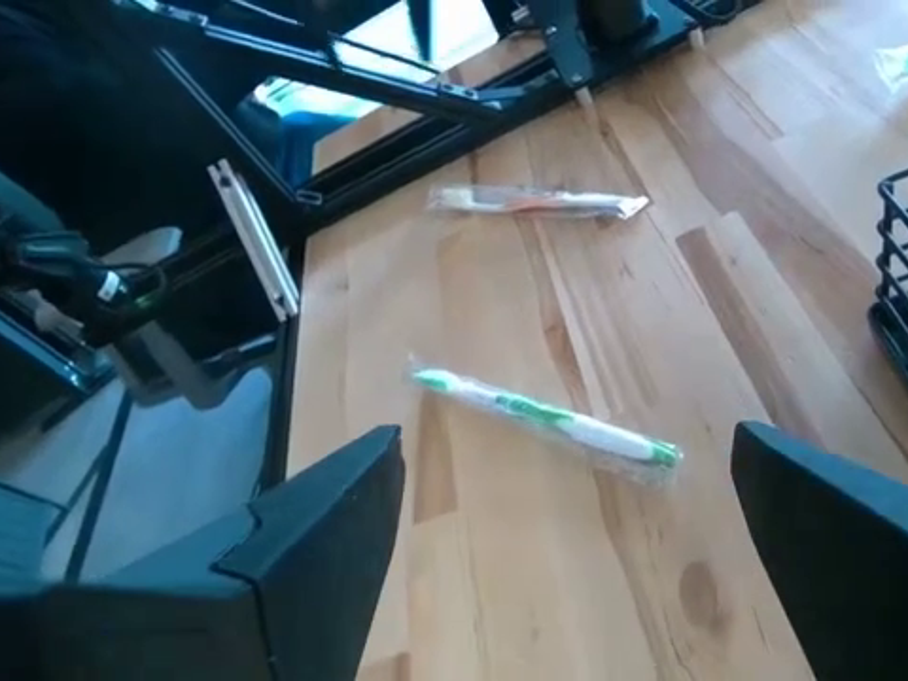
(1) Check the distance from my fingertips to the plastic-wrapped toothbrush seen at (x=636, y=451).
Solution: About 0.231 meters.
